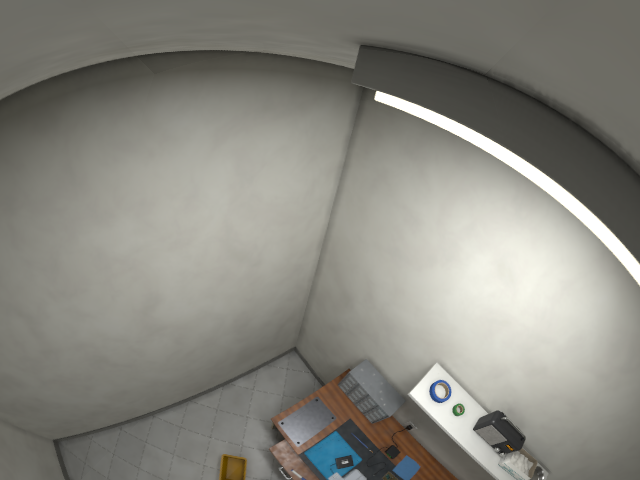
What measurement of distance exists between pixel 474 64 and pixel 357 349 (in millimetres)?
1679

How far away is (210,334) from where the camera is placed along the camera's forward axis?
136.0 centimetres

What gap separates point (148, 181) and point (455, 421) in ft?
5.064

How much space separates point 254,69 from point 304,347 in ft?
7.473

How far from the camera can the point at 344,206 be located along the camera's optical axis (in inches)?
49.74

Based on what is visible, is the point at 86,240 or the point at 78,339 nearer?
the point at 86,240

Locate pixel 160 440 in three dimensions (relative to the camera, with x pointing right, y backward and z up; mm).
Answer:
(-1460, -1362, -1836)

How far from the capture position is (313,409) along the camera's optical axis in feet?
4.575

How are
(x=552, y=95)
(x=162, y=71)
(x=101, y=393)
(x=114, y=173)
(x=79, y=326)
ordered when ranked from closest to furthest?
(x=552, y=95) < (x=162, y=71) < (x=114, y=173) < (x=79, y=326) < (x=101, y=393)

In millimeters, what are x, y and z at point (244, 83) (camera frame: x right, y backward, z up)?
(-240, -644, 497)

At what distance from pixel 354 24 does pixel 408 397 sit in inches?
66.10

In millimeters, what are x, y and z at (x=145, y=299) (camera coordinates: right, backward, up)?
(-784, -886, -267)

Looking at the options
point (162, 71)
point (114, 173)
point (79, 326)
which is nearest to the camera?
point (162, 71)

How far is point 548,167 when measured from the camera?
0.096 meters

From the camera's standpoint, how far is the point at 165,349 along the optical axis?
1.163m

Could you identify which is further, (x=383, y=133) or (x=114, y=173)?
(x=383, y=133)

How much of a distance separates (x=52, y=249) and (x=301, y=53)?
991 millimetres

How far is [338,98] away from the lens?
899mm

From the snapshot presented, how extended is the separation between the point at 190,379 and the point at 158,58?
80.73 inches

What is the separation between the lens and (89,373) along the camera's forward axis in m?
0.824

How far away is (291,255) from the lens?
1.385m

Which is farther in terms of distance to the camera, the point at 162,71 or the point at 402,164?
the point at 402,164

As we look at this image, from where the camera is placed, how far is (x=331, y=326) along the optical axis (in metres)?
1.718
